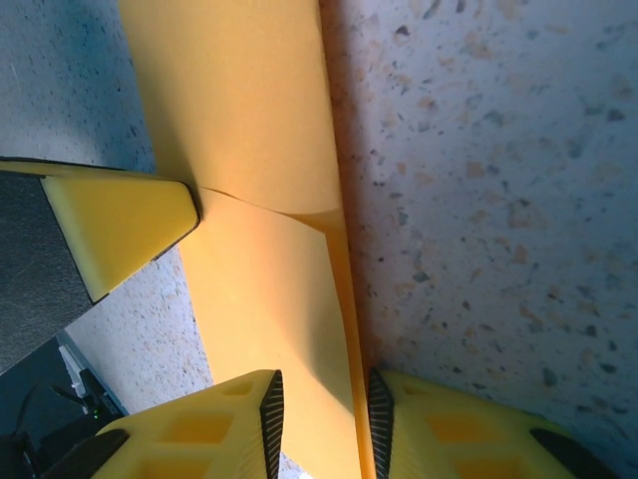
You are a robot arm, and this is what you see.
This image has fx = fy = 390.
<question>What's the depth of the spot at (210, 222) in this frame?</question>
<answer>12.5 cm</answer>
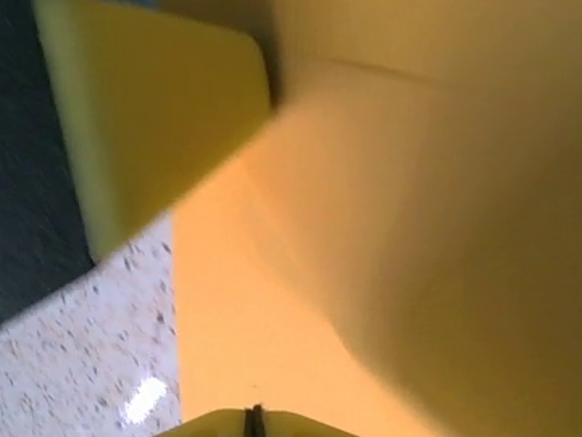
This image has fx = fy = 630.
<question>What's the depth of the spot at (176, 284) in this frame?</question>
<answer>13.8 cm</answer>
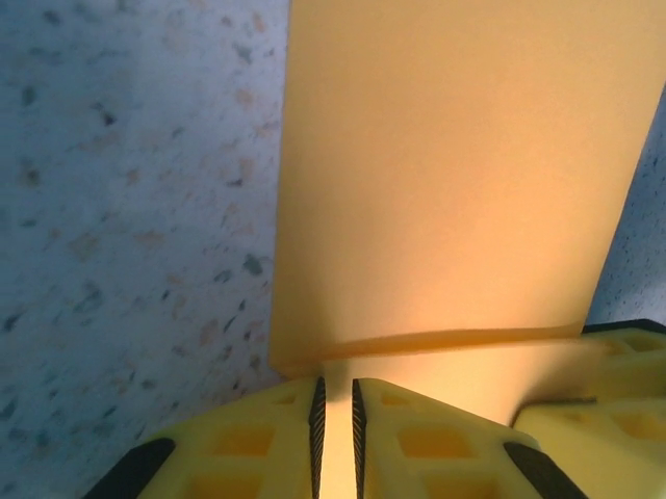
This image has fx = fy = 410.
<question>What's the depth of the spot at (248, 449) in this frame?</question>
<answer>6.8 cm</answer>
